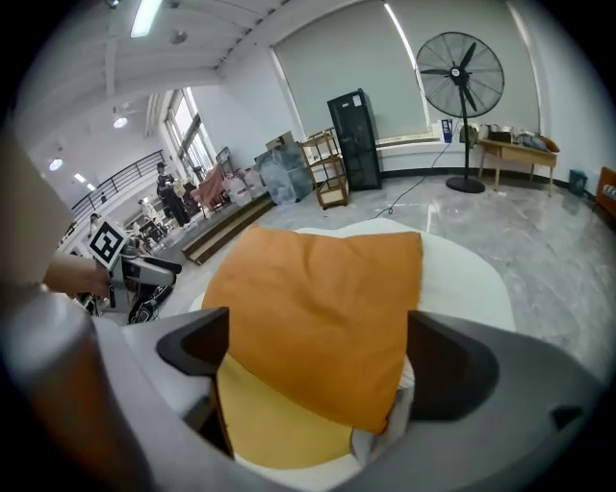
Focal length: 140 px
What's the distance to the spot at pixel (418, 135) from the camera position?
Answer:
Seen from the camera, the spot at pixel (418, 135) lies at a depth of 136 cm.
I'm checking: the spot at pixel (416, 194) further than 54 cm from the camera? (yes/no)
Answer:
Yes.
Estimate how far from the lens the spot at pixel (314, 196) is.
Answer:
The camera sees the spot at pixel (314, 196) at a depth of 205 cm.
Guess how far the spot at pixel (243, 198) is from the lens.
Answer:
Seen from the camera, the spot at pixel (243, 198) lies at a depth of 235 cm.
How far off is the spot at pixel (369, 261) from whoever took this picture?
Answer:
The distance from the camera to the spot at pixel (369, 261) is 27 cm.
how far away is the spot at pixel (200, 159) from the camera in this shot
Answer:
The z-distance from the camera to the spot at pixel (200, 159) is 383 cm.
